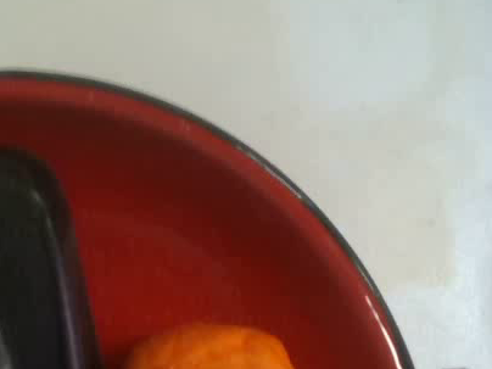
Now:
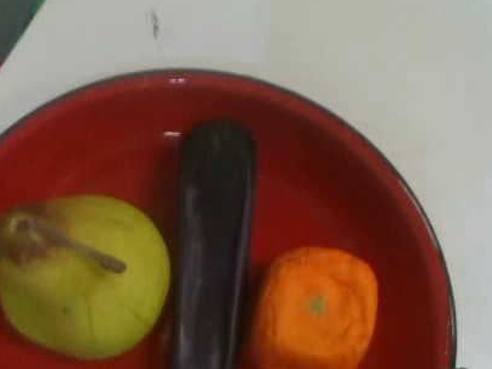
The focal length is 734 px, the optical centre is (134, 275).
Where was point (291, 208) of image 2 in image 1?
[139, 249]
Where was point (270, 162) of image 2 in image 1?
[90, 188]
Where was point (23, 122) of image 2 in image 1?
out of view
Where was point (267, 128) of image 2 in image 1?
[68, 143]
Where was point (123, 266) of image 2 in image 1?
out of view
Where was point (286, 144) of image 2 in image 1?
[104, 159]
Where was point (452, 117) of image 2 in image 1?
[328, 47]
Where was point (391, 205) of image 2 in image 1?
[280, 223]
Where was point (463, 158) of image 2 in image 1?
[358, 106]
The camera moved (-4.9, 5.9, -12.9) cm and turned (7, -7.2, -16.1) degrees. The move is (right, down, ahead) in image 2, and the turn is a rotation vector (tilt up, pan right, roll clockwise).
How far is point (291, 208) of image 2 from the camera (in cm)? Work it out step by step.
Same point in image 1: (139, 249)
Lens distortion: small
Without the rotation = (139, 249) rotated by (-7, 7.2, 16.1) degrees = (225, 353)
Disparity in y = 353 − 208 = 145 px
Pixels from centre = 353 − 275 = 78 px
Depth = (focal length × move down − pixels from centre × move ahead) ÷ disparity = (734 × 5.9 − 78 × (-12.9)) ÷ 145 = (4330.6 − (-1006.2)) ÷ 145 = 5336.8 ÷ 145 = 36.8 cm
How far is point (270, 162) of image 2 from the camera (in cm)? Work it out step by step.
Same point in image 1: (90, 188)
Lens distortion: small
Without the rotation = (90, 188) rotated by (-7, 7.2, 16.1) degrees = (194, 281)
Disparity in y = 281 − 162 = 119 px
Pixels from centre = 281 − 275 = 6 px
Depth = (focal length × move down − pixels from centre × move ahead) ÷ disparity = (734 × 5.9 − 6 × (-12.9)) ÷ 119 = (4330.6 − (-77.4)) ÷ 119 = 4408 ÷ 119 = 37.0 cm
